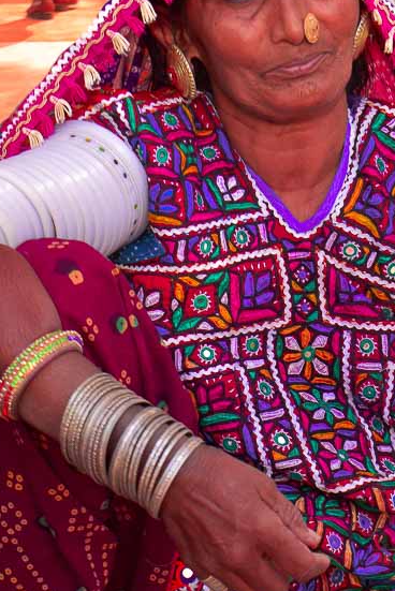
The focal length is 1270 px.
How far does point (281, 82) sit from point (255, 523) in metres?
0.59

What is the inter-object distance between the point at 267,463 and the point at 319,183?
378 mm

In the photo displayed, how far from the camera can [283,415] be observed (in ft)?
5.21

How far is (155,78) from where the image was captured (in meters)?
1.78

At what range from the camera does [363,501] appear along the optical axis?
1563mm

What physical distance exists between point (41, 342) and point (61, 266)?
0.36 feet

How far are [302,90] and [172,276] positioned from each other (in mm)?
283

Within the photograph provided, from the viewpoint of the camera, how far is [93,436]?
1317 millimetres

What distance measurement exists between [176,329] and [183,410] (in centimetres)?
12

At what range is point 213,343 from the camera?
1.60 meters

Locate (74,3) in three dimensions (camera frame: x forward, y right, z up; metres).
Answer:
(7.15, -0.68, 1.61)

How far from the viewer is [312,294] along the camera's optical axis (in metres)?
1.64

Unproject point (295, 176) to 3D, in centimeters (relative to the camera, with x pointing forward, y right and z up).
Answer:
(166, 13, 16)

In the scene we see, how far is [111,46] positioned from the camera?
65.3 inches

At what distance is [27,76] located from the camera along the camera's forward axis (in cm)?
555

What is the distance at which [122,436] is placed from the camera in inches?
51.6

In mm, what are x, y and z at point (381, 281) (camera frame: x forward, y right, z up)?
(1645, 239, 18)

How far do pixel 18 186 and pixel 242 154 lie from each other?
327 millimetres
